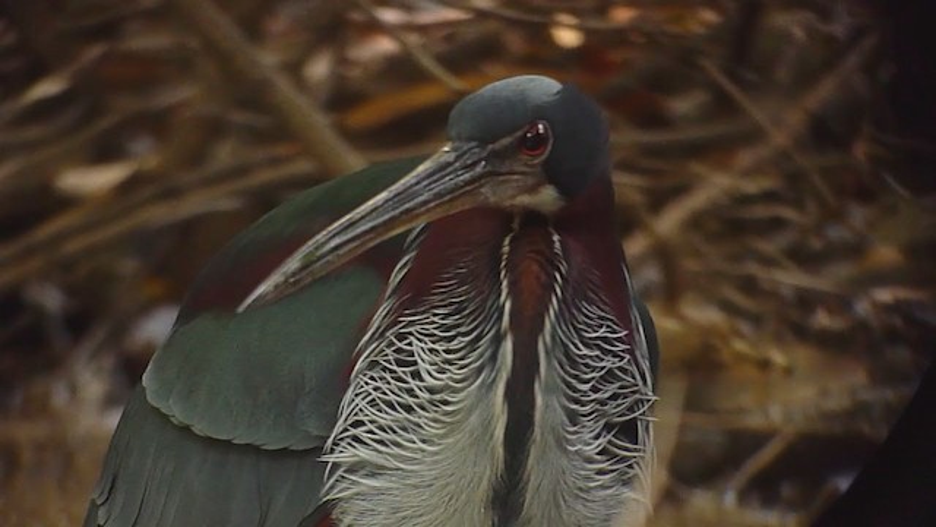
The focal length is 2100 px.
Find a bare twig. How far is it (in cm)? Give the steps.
Pixel: (768, 128)
Edge pixels: (704, 59), (834, 204)
Size in pixels = sqrt((834 - 704)^2 + (204 - 59)^2) = 195 px
Actual size ≈ 11.0 cm
Depth = focal length * actual size / size in pixels = 2100 * 11.0 / 195 = 118.5 cm
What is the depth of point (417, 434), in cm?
102.0
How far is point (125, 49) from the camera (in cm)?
112.4
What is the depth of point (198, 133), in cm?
112.4
